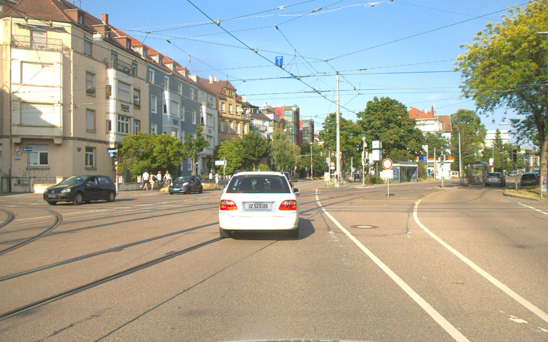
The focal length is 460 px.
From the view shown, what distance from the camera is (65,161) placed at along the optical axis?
40771mm

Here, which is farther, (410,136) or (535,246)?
(410,136)

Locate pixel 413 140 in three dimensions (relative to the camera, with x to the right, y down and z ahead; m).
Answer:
(22.35, -4.42, 76.08)

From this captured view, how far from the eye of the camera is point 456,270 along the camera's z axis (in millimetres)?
7240

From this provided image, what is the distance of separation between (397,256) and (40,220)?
12.0 metres

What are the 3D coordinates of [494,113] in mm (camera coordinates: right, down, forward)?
(22730, -5549, 48492)

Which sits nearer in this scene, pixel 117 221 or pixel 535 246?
pixel 535 246

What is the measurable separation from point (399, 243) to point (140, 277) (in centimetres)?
559

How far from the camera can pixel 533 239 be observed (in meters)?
10.4

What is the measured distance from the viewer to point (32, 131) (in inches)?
1534

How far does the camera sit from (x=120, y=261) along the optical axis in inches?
303

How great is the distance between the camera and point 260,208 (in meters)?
9.29

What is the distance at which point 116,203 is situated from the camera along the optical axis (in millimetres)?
24329

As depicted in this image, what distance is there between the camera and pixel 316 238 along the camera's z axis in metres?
10.4

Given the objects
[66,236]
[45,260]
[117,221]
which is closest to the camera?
[45,260]

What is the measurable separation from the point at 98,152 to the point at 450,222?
3846cm

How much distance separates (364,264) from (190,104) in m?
62.7

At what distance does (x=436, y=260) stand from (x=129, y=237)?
268 inches

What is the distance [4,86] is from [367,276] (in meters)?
41.4

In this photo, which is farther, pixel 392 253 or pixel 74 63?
pixel 74 63

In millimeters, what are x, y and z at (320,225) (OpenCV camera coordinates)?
(1165, 1546, 12934)

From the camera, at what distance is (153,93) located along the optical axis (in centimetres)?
5618

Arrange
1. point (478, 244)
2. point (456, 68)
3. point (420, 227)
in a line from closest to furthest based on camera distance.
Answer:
point (478, 244), point (420, 227), point (456, 68)
